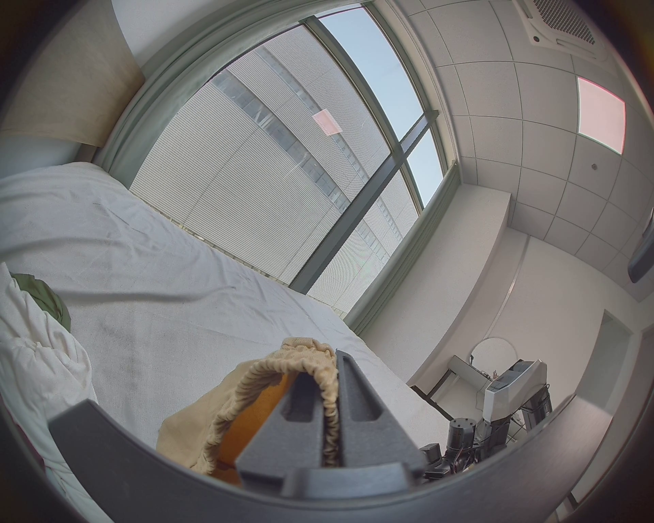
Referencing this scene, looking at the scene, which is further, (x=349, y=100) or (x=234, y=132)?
(x=349, y=100)

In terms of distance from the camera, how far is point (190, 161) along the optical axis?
770 mm

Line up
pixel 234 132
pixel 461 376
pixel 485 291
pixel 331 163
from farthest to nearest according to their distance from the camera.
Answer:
pixel 485 291
pixel 461 376
pixel 331 163
pixel 234 132

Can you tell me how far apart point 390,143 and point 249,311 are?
1839mm

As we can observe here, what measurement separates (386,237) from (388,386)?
1.476m

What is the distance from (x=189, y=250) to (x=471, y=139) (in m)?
2.861

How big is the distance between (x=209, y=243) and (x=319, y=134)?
1.096 metres

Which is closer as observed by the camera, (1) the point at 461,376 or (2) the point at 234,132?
(2) the point at 234,132

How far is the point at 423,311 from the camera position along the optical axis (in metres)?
1.793

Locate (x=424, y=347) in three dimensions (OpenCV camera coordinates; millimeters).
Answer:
(1038, 914, 1617)

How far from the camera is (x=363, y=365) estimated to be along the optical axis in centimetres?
82.6

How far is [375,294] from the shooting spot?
1855 mm

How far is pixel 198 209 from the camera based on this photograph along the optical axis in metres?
0.906

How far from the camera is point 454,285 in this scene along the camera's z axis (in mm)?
1715

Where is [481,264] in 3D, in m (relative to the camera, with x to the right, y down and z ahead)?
(1.775, 0.027, 1.620)

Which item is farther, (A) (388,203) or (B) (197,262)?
(A) (388,203)

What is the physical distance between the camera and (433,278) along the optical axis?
1898 mm

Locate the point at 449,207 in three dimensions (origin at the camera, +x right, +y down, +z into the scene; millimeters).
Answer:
(1749, -780, 2134)

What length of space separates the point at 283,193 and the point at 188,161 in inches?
25.56

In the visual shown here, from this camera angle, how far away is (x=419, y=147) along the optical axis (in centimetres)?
171.2

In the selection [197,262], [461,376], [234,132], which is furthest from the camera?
[461,376]

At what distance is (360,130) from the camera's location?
1.296m

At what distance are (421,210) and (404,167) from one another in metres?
0.674
